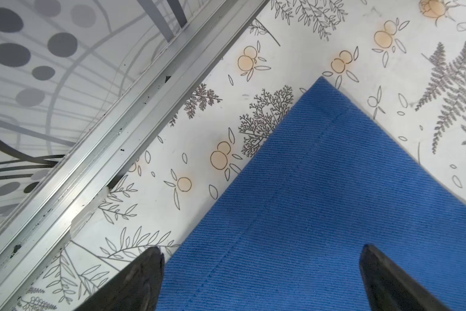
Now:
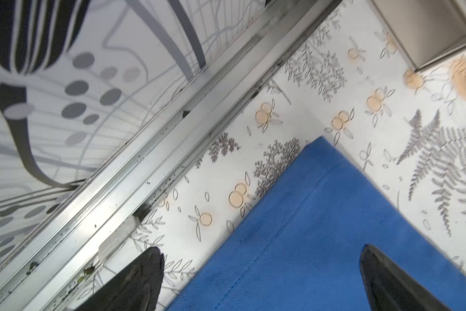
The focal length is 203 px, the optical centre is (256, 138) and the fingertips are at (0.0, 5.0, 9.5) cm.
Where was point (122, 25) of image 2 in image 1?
out of view
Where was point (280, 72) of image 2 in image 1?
[265, 9]
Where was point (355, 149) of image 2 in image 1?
[361, 95]
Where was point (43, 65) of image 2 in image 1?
out of view
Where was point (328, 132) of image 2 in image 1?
[327, 77]
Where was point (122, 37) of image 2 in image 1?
out of view
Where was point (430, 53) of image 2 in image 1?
out of view
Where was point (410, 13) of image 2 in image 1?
out of view
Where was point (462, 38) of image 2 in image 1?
out of view
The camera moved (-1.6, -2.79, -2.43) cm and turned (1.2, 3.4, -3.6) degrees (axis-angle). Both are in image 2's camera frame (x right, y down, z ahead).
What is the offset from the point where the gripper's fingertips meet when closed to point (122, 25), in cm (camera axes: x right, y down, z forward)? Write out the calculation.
Same point in image 1: out of view, so can't triangulate
Depth ≈ 10.1 cm
Right of the camera ≈ -6.7 cm
Down from the camera ≈ -5.3 cm
From the fingertips = (right, down, depth) - fingertips = (-6.7, -5.3, 10.1) - (0.0, 5.0, 9.5) = (-6.7, -10.3, 0.6) cm
Would closing now pinch that exact spot? no
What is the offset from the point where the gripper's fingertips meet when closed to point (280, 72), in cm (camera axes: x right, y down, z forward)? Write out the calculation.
Same point in image 1: (265, 9)
Lens distortion: small
Without the rotation = (265, 9) rotated by (-1.2, -3.4, 3.6) degrees = (261, 16)
Parallax in y = 16 - 72 = -56 px
Pixels from centre = 16 - 138 = -122 px
Depth = (focal length * move down - pixels from centre * move ahead) / parallax = (203 * (-2.79) - (-122) * (-2.43)) / (-56) = (-566.37 - 296.46) / (-56) = -862.83 / (-56) = 15.4 cm
Right of the camera ≈ 1.8 cm
Down from the camera ≈ -4.7 cm
From the fingertips = (right, down, depth) - fingertips = (1.8, -4.7, 15.4) - (0.0, 5.0, 9.5) = (1.8, -9.7, 5.9) cm
Would closing now pinch that exact spot? no
